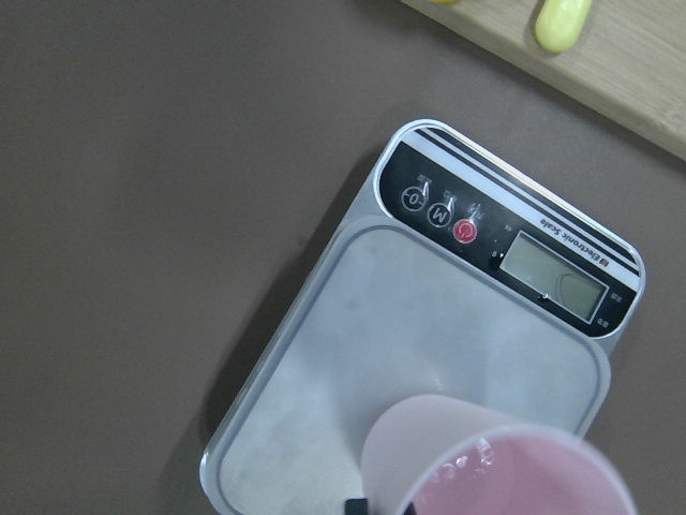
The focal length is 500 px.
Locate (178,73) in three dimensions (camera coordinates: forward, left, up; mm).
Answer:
(245, 81, 92)

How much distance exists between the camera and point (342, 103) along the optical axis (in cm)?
25.4

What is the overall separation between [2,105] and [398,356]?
0.22 meters

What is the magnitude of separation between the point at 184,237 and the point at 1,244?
85mm

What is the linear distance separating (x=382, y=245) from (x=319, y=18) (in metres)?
0.12

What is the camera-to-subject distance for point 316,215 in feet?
0.83

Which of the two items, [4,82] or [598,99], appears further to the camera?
[598,99]

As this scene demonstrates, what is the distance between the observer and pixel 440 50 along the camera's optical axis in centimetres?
26.0

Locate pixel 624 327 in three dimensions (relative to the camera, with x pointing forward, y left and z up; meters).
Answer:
(0.250, -0.141, -0.034)

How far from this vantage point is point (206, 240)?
9.69 inches

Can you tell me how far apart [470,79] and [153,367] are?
217 mm

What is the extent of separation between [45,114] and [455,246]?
20.6 centimetres

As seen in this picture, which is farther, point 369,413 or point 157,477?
point 157,477

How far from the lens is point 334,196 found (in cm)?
25.3

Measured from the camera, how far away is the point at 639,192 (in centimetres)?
27.2

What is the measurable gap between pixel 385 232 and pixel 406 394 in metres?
0.07

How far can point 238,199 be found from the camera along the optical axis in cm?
24.8

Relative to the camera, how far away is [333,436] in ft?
0.71

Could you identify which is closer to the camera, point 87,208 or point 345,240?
point 345,240

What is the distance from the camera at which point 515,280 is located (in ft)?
0.80

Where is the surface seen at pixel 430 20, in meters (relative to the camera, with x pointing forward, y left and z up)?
(0.259, -0.045, 0.125)
